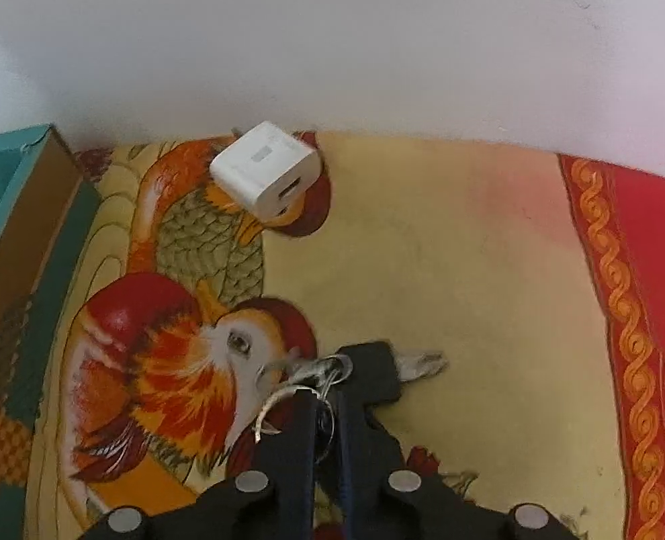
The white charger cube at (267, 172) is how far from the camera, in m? The white charger cube at (267, 172) sits about 0.161 m away.
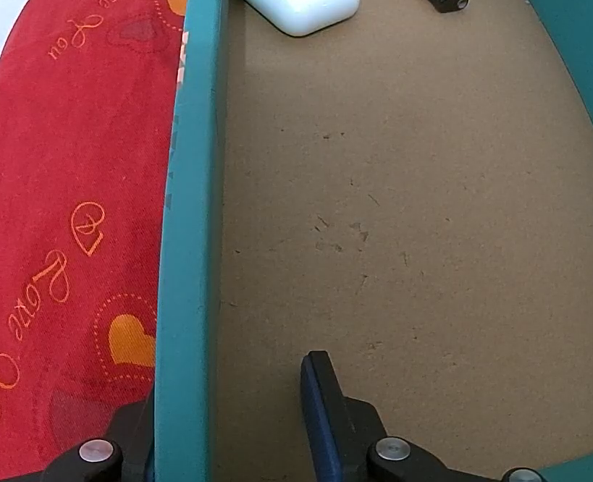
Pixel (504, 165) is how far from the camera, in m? Pixel (504, 165) sits about 0.162 m away.
